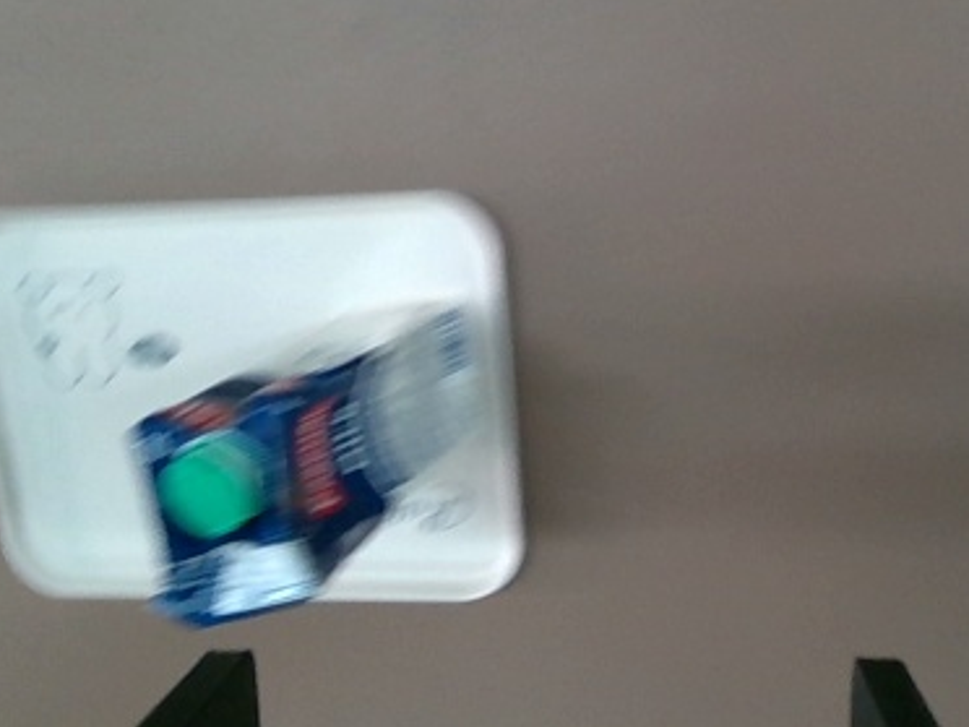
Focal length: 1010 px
### From this vantage point, how far off is the milk at pixel (290, 459)? [centimetres]
35.7 cm

### Estimate how far the milk at pixel (290, 459) sits to the left or right of the gripper tips. [centimetres]
left by 10.8 cm

